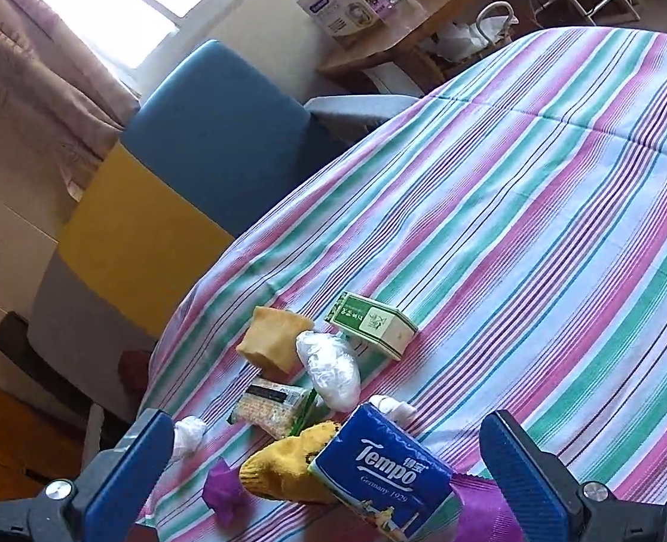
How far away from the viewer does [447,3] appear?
65.6 centimetres

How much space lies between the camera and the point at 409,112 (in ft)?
1.538

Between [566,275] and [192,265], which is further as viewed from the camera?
[192,265]

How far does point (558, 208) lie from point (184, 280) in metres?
0.908

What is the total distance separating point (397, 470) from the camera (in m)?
0.175

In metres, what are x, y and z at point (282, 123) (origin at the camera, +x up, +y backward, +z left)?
(0.377, -0.879, 0.126)

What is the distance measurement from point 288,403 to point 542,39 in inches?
21.71

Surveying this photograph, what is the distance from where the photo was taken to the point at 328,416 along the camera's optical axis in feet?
0.941

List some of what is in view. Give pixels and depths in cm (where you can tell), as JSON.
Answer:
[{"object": "blue tissue pack", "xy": [382, 475], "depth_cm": 17.6}, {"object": "green box", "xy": [373, 325], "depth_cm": 26.8}, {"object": "small white scrap", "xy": [391, 407]}]

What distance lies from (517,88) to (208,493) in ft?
1.754

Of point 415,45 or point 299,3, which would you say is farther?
point 299,3

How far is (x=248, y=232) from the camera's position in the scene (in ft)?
1.628

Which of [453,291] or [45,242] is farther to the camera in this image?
[45,242]

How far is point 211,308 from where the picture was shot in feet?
1.503

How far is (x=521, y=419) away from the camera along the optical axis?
0.589ft

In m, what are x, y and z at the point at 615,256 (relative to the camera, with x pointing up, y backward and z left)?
(0.014, -0.187, -0.183)

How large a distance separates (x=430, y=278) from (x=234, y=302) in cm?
25.5

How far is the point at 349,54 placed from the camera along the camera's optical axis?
2.958 ft
